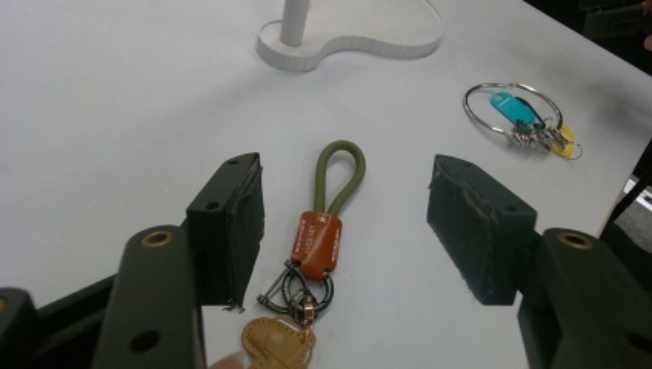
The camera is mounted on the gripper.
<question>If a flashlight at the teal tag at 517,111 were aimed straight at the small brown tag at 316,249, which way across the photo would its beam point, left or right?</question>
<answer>left</answer>
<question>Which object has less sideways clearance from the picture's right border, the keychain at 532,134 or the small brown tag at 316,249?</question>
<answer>the keychain</answer>
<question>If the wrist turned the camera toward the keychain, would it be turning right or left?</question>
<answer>right</answer>
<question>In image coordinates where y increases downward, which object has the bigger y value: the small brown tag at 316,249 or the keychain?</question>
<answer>the small brown tag</answer>
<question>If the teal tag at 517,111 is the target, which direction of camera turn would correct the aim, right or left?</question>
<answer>right</answer>
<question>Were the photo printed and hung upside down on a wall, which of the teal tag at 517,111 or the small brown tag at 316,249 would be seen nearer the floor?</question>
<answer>the teal tag</answer>
